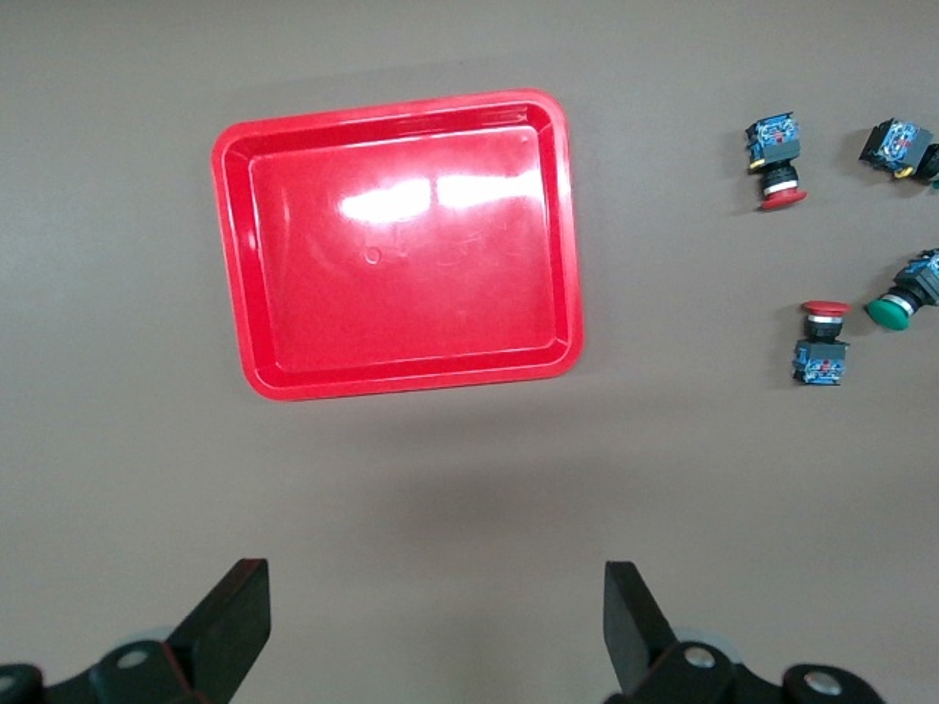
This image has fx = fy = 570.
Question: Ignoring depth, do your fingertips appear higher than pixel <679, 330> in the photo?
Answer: No.

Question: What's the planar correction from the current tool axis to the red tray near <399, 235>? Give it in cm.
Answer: It's 6.3 centimeters to the left and 14.8 centimeters up.

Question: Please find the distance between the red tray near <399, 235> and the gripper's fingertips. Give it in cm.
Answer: Around 43.7 centimeters to the red tray near <399, 235>.

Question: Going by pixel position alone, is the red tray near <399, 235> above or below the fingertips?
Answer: The red tray near <399, 235> appears above the fingertips in the photo.

